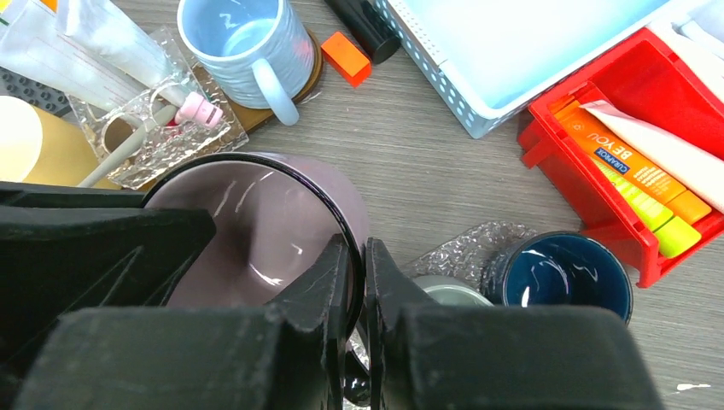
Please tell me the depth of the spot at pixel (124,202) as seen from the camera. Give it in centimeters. Roughly 13.6 centimeters
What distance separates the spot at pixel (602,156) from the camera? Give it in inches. Roughly 13.0 inches
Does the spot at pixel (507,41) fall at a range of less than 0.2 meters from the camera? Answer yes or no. No
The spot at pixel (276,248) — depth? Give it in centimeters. Roughly 18.9 centimeters
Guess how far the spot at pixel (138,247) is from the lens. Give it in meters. Roughly 0.123 meters
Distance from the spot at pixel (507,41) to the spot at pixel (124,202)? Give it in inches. Roughly 15.4 inches
